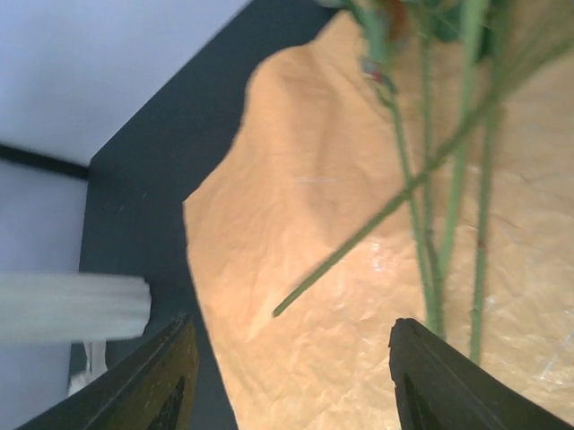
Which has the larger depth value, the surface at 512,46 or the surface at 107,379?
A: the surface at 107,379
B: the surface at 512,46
B

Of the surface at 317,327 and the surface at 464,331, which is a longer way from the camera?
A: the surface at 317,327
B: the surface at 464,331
A

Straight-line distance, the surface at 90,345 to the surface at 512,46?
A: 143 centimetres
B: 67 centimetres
B

